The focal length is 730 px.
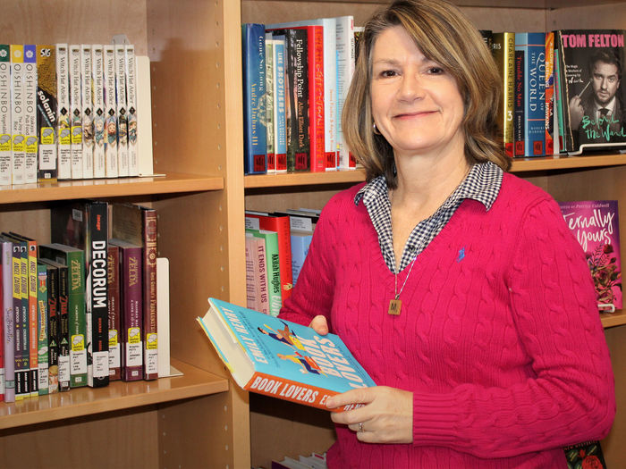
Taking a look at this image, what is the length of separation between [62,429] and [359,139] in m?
0.94

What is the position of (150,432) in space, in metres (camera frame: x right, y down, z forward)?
(-0.39, 0.48, 1.75)

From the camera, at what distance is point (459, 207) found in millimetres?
1215

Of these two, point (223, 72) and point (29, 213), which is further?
point (29, 213)

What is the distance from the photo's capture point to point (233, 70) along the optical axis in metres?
1.30

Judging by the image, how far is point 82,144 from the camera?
1.36m

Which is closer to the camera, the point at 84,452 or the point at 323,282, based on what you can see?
the point at 323,282

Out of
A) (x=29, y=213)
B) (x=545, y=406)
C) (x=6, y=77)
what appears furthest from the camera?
(x=29, y=213)

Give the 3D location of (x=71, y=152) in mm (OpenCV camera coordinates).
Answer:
(-450, -153, 1350)

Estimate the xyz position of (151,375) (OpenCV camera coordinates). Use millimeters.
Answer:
(-311, 272, 1396)

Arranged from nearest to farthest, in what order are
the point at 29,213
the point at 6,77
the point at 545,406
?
1. the point at 545,406
2. the point at 6,77
3. the point at 29,213

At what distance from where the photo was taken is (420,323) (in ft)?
3.84

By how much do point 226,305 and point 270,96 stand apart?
1.58 ft

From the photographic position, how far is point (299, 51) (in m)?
1.47

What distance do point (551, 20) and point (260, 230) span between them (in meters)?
1.13

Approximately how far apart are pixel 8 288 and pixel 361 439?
0.66 meters

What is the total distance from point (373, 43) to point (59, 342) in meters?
0.79

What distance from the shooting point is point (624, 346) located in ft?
6.60

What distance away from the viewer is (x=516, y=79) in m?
1.74

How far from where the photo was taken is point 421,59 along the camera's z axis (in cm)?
124

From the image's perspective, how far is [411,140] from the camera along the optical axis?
1235mm

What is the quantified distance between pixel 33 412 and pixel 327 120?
31.3 inches
